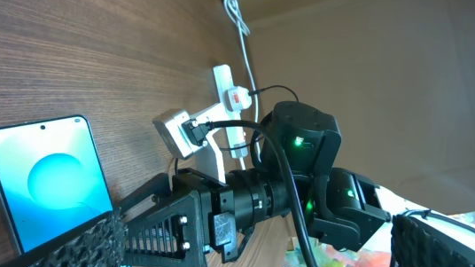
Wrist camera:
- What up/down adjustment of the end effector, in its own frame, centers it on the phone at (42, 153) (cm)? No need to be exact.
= down by 4
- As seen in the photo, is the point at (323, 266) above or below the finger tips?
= below
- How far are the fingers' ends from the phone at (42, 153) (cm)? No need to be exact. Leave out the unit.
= 20
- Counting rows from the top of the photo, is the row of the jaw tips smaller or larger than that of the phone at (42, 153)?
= larger
